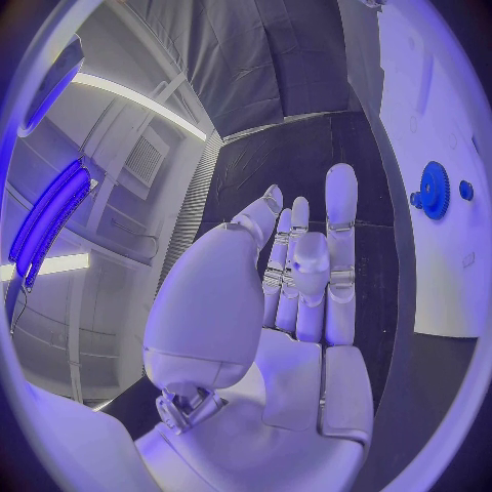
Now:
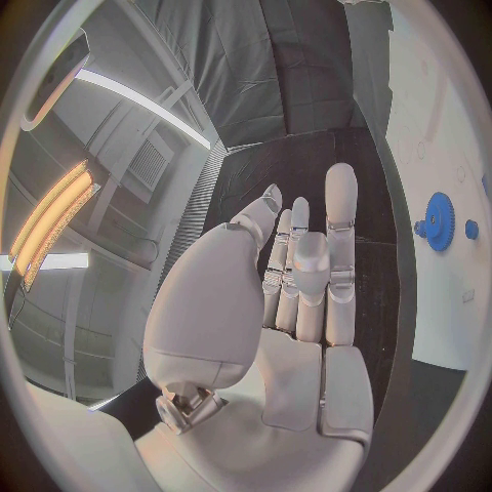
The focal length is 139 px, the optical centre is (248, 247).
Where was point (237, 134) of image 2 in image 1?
[232, 123]
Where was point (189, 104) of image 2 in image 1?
[182, 96]
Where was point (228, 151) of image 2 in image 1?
[224, 141]
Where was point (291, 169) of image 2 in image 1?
[288, 156]
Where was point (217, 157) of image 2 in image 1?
[213, 148]
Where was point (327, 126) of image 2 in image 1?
[323, 112]
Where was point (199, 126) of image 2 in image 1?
[194, 118]
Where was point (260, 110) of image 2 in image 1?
[255, 98]
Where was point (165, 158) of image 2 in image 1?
[161, 153]
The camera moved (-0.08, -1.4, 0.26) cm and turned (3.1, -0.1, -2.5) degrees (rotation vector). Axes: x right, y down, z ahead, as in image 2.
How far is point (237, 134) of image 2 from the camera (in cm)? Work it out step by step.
In image 1: (232, 123)
Lens distortion: too large to triangulate
Depth ≈ 119.1 cm
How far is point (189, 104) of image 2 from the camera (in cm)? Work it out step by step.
In image 1: (182, 96)
Lens distortion: too large to triangulate
Depth ≈ 170.4 cm
